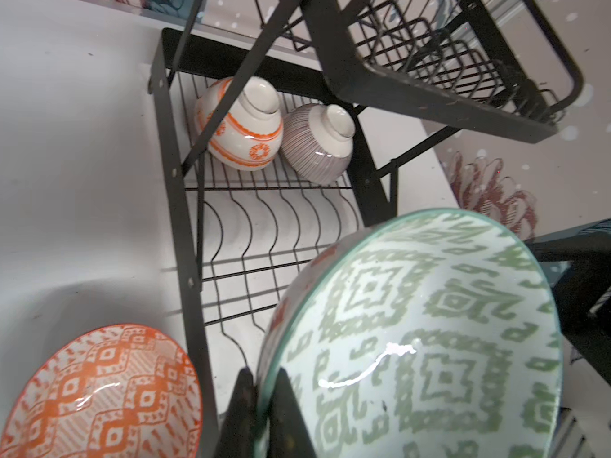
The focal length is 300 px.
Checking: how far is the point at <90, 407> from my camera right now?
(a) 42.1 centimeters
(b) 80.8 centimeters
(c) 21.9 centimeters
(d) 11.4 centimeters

(c) 21.9 centimeters

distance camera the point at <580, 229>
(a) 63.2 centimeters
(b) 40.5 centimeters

(a) 63.2 centimeters

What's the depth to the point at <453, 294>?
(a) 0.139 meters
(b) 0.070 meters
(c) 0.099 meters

(a) 0.139 meters

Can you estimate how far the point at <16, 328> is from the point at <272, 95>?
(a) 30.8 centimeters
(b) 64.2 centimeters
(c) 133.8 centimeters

(a) 30.8 centimeters

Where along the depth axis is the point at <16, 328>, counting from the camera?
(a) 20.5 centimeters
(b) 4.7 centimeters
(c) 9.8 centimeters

(a) 20.5 centimeters

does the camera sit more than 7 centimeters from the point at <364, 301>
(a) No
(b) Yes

(b) Yes

